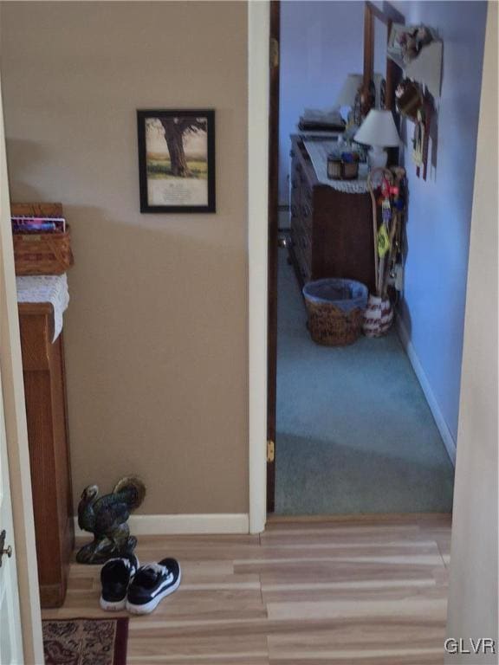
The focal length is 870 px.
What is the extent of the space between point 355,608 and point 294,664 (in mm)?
342

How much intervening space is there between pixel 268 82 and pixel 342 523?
1684 mm

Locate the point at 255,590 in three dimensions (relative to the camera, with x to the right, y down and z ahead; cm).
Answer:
(2, 89, 302)

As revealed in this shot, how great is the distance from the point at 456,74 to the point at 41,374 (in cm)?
217

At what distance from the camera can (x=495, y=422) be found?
1.79 metres

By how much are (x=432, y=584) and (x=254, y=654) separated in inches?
28.0

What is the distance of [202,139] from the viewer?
288cm

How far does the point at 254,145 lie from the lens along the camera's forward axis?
288 cm

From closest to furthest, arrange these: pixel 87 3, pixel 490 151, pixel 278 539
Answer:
1. pixel 490 151
2. pixel 87 3
3. pixel 278 539

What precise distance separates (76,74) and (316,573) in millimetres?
1895

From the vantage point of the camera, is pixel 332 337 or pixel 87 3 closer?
pixel 87 3

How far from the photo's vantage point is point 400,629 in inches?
111

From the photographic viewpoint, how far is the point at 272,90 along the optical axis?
9.48 feet

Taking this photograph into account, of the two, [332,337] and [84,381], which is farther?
[332,337]

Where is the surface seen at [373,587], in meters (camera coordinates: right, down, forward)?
(0.43, 0.89, 3.02)

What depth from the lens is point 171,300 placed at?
3.06 metres

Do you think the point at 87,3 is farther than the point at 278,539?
No

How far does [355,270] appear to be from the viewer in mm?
5180

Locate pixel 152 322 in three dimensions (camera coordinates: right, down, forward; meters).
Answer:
(-0.34, -0.04, 3.08)

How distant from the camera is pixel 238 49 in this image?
2793 mm

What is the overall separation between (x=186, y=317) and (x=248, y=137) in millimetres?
662

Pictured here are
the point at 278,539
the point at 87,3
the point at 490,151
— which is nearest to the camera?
the point at 490,151

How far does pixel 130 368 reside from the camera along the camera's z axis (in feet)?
10.3
